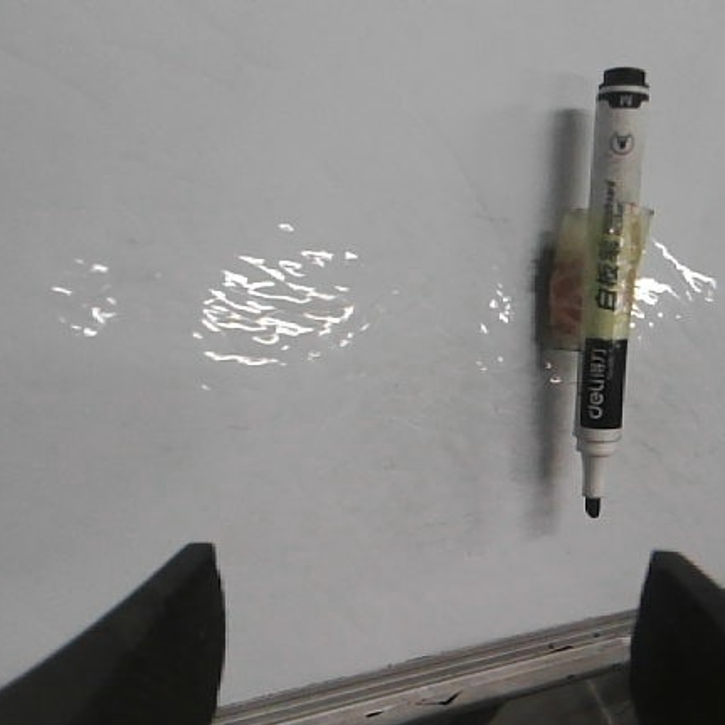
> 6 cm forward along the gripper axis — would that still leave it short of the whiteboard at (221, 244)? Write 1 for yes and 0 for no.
1
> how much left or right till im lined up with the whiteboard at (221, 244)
left 53 mm
